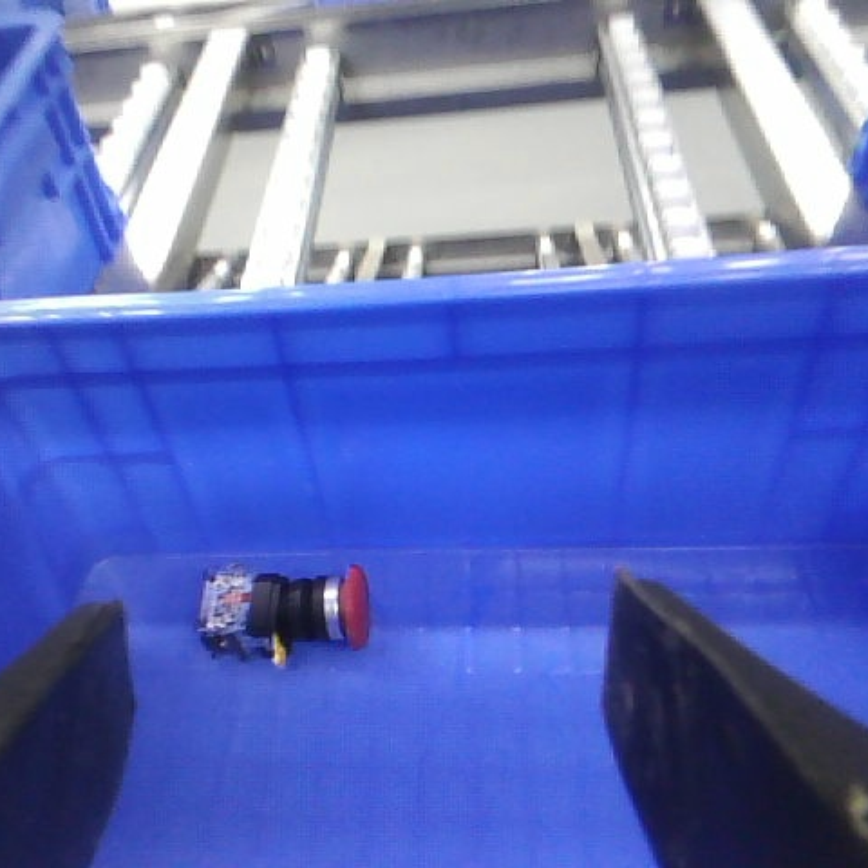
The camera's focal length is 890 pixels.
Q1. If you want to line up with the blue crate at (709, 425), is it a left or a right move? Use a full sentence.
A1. To reach the blue crate at (709, 425), the hand has to go right.

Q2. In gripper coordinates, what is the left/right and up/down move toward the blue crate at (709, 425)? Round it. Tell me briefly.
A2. Move 14 centimeters to the right and 6 centimeters down.

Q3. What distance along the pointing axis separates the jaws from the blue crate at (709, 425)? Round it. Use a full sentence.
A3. The forward offset of the blue crate at (709, 425) from the gripper's fingertips along the gripper's axis is 25 centimeters.

